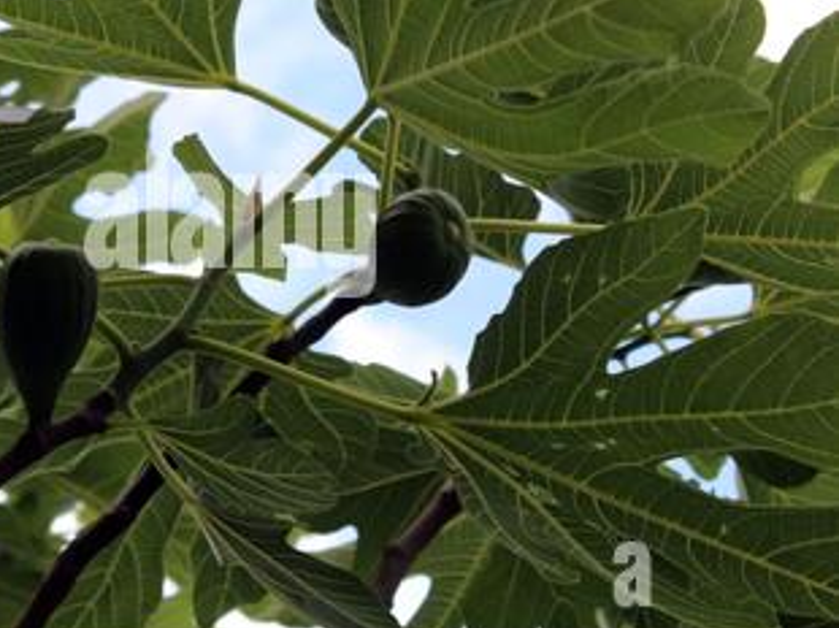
The width across the leaf stem at column 304, row 380 works out to 4 millimetres.
The depth of the brown branch at column 155, row 480 is 879 millimetres.
A string stretched from the unripe green fig at column 44, row 320 to the brown branch at column 155, row 480 would measure 118 millimetres.
The camera sees the leaf stem at column 304, row 380 at a depth of 816 millimetres.
